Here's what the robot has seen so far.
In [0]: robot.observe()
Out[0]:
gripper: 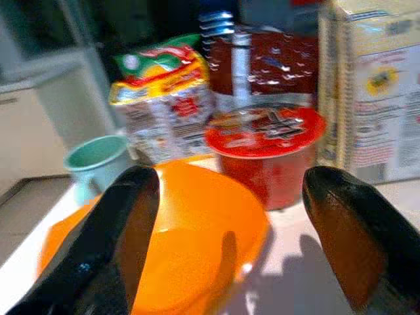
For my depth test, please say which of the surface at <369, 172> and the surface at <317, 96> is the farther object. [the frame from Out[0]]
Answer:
The surface at <317, 96>.
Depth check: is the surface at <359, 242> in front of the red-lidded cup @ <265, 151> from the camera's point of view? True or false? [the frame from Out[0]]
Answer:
True.
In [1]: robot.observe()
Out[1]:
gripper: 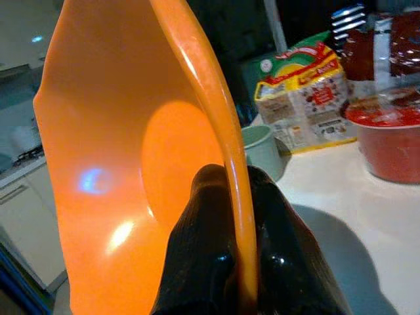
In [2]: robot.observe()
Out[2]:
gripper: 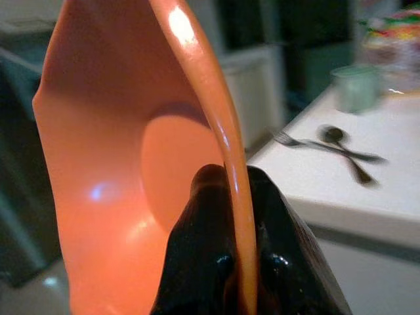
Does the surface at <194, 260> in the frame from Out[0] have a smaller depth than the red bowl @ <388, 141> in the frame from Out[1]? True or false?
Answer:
True.
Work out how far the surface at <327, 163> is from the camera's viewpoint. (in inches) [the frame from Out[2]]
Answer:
14.8 inches.
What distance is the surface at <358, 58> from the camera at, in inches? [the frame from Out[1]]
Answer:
15.1 inches.
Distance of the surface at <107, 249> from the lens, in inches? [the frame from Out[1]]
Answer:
8.1 inches.
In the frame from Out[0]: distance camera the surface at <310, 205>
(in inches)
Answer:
3.8 inches.
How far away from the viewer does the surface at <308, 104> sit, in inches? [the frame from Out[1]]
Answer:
16.7 inches.
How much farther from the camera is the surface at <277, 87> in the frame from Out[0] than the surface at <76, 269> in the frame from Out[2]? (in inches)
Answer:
5.0 inches.
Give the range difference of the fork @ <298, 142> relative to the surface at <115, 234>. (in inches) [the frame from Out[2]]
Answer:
10.8 inches.
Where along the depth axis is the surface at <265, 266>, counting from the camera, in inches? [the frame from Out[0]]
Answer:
9.4 inches.
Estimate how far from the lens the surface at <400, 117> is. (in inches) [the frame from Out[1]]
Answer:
11.3 inches.
